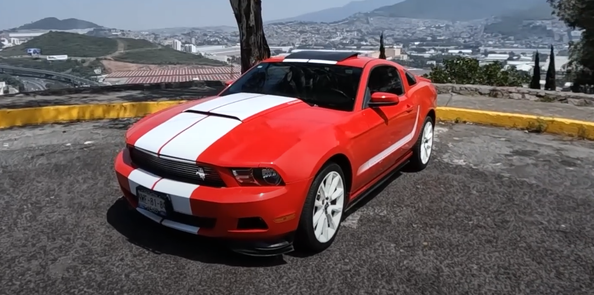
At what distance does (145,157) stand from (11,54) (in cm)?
2623

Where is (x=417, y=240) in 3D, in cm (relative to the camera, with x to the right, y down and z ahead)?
(92, 71, 394)

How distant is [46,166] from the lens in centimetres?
565

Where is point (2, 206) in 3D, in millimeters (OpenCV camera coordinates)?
(-2551, 509, 4480)

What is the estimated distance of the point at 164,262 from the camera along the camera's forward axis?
3461 mm

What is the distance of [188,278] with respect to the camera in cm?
327

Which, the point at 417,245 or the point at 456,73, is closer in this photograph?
the point at 417,245

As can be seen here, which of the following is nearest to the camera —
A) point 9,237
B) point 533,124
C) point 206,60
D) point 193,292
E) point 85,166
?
point 193,292

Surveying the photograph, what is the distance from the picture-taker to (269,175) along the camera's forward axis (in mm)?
3314

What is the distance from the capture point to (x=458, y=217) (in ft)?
14.6

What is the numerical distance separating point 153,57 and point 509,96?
19.4 meters

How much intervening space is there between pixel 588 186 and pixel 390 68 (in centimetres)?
241

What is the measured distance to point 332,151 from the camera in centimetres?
366

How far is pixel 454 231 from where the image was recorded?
13.6 ft

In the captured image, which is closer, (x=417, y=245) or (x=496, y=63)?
(x=417, y=245)

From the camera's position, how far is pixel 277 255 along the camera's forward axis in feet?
11.6

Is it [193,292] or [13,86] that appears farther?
[13,86]

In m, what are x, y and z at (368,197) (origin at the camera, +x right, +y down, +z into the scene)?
(0.67, 0.47, 4.86)

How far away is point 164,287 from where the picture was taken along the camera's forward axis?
317 cm

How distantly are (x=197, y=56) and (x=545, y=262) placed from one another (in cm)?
2541

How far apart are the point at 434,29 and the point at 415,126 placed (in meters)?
46.2

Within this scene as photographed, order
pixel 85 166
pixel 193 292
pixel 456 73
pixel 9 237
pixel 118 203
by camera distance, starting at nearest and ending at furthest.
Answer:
pixel 193 292 < pixel 9 237 < pixel 118 203 < pixel 85 166 < pixel 456 73

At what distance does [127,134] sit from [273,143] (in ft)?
4.13
